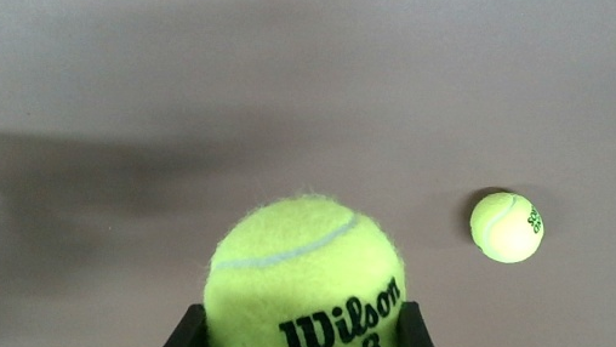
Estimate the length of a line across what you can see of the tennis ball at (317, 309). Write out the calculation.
True size: about 5.7 cm
Opposite edges: (203, 290), (396, 323)
Size in pixels = sqrt((396 - 203)^2 + (323 - 290)^2) = 196 px
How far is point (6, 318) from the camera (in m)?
0.552
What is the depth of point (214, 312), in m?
0.133
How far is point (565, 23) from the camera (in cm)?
42.0
